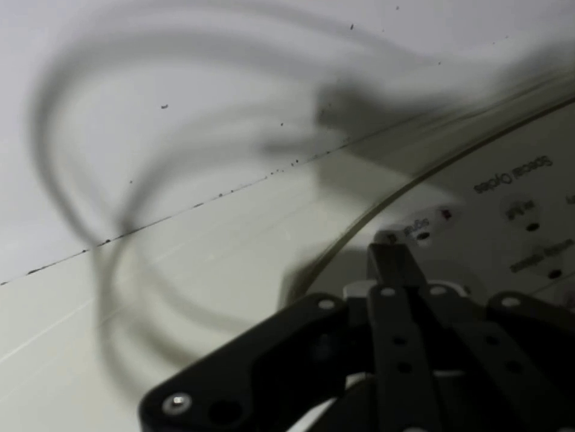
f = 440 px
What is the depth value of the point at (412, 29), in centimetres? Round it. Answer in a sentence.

The point at (412, 29) appears at a camera distance of 20 centimetres.

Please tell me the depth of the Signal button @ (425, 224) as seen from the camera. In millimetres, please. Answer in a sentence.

The z-distance from the camera to the Signal button @ (425, 224) is 199 millimetres.

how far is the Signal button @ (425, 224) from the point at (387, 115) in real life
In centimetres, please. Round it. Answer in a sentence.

The Signal button @ (425, 224) lies at a distance from the point at (387, 115) of about 6 centimetres.

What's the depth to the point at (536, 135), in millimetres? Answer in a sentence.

The point at (536, 135) sits 215 millimetres from the camera.

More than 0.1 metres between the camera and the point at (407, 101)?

yes

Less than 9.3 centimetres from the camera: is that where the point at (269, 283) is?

no

